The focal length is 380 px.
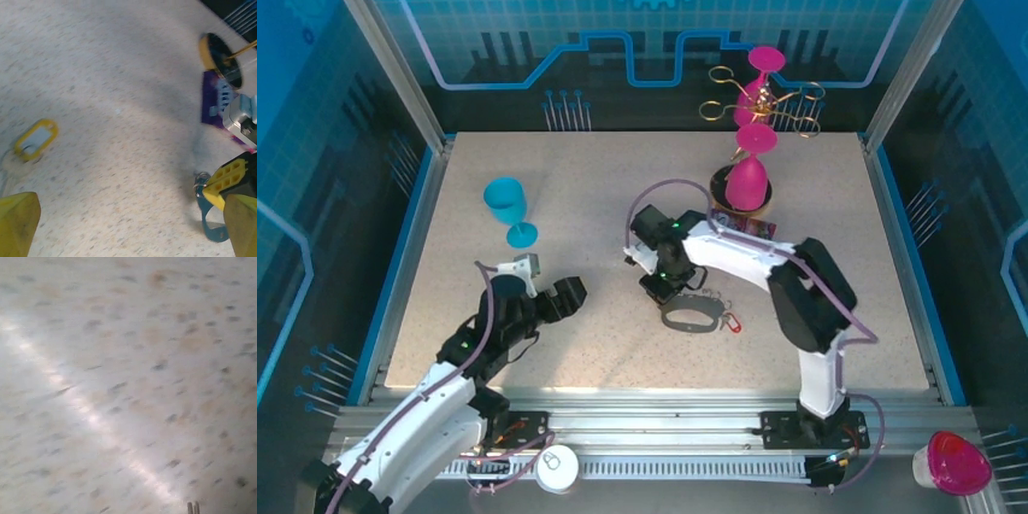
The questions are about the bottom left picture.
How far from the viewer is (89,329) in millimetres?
124

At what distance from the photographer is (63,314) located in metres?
0.126

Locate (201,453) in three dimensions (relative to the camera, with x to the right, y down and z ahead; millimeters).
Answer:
(24, 22, 121)

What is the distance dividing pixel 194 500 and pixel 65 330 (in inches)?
2.75

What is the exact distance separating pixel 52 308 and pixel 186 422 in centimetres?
5.5

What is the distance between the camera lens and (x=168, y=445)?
124mm

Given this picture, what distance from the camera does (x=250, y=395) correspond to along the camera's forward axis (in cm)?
11.2

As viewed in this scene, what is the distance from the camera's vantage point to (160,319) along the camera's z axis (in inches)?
4.59

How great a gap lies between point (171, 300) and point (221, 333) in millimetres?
18

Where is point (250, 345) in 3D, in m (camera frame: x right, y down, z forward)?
(0.036, -0.012, 0.109)

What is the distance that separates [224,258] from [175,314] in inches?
0.81

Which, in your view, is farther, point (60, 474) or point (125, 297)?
point (60, 474)

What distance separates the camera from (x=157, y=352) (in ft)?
0.390

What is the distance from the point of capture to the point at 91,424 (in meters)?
0.131

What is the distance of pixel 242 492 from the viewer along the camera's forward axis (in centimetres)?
11.9

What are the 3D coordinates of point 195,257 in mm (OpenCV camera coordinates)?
(19, -36, 110)

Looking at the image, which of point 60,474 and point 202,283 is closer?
point 202,283

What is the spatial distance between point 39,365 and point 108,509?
55mm

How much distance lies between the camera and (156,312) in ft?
0.382

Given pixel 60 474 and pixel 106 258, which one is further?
pixel 60 474

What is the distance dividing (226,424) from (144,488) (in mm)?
37
